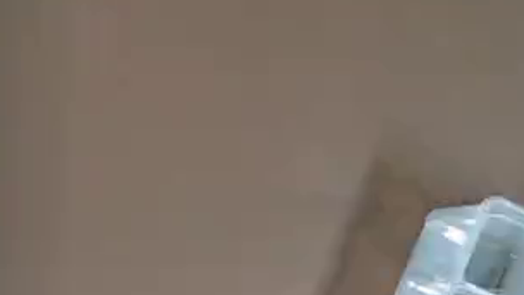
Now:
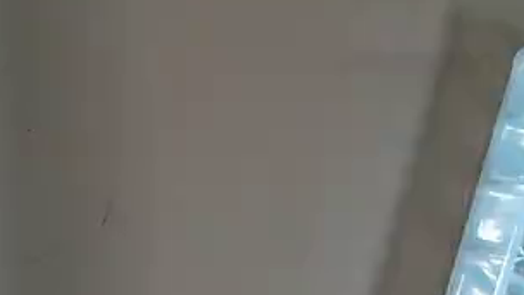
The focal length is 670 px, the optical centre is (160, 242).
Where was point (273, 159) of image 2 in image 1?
[179, 281]
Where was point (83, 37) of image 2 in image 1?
[5, 128]
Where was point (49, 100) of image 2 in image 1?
out of view
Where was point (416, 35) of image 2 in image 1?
[336, 180]
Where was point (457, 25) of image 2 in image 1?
[377, 176]
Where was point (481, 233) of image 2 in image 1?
out of view
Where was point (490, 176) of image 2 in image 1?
out of view
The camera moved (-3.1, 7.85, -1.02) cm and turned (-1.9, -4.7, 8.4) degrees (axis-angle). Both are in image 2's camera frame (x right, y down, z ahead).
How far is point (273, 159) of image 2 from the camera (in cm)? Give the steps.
In image 1: (179, 281)
Lens distortion: small
With the camera's turn undone = (179, 281) rotated by (1.9, 4.7, -8.4) degrees = (238, 252)
Parallax in y = 252 - 159 = 93 px
Pixels from centre = 252 - 242 = 10 px
Depth = (focal length * move down - pixels from centre * move ahead) / parallax = (670 * 7.85 - 10 * (-1.02)) / 93 = (5259.5 - (-10.2)) / 93 = 5269.7 / 93 = 56.7 cm
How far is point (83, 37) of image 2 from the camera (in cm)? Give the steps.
In image 1: (5, 128)
Lens distortion: small
With the camera's turn undone = (5, 128) rotated by (1.9, 4.7, -8.4) degrees = (45, 127)
Parallax in y = 127 - 37 = 90 px
Pixels from centre = 127 - 242 = -115 px
Depth = (focal length * move down - pixels from centre * move ahead) / parallax = (670 * 7.85 - (-115) * (-1.02)) / 90 = (5259.5 - 117.3) / 90 = 5142.2 / 90 = 57.1 cm
